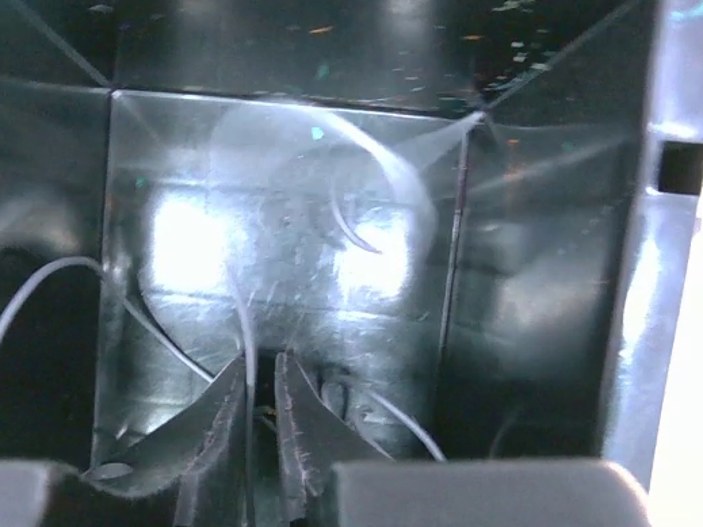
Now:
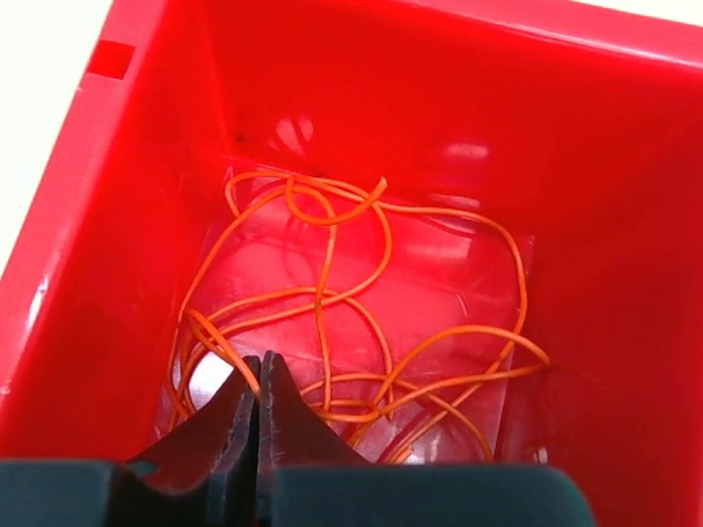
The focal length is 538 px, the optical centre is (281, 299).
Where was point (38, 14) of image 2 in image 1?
out of view
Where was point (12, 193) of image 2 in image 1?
out of view
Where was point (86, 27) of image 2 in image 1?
out of view
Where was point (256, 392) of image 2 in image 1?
on the gripper
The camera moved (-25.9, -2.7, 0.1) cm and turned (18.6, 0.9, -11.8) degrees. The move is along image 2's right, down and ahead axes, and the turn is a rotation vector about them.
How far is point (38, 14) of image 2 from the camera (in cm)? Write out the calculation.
Match in image 1: out of view, so can't triangulate
Depth ~ 18.8 cm
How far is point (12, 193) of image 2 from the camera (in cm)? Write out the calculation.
Match in image 1: out of view, so can't triangulate
Depth ~ 17.2 cm
